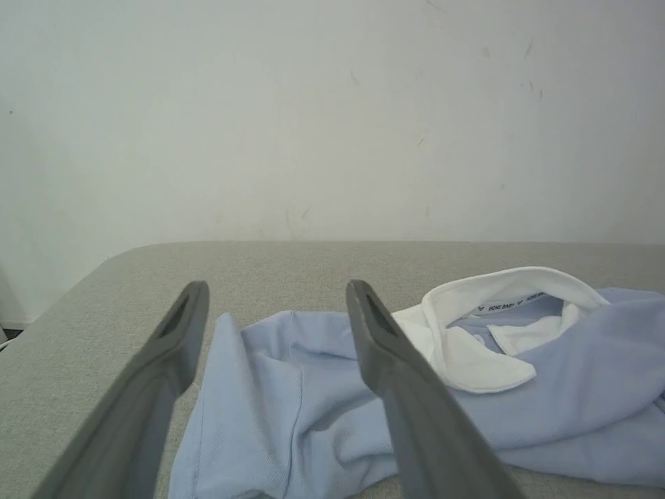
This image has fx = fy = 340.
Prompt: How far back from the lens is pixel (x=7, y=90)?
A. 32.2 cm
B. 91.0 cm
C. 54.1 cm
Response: C

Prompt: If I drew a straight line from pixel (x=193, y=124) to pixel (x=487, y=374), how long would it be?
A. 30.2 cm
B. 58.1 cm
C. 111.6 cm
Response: B

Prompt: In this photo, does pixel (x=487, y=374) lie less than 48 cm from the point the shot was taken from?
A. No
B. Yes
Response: B

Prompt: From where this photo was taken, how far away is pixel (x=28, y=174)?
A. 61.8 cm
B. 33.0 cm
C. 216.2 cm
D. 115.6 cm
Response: A

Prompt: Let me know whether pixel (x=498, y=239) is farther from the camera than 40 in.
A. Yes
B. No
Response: B

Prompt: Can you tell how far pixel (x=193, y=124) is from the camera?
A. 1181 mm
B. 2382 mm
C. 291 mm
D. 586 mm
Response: D

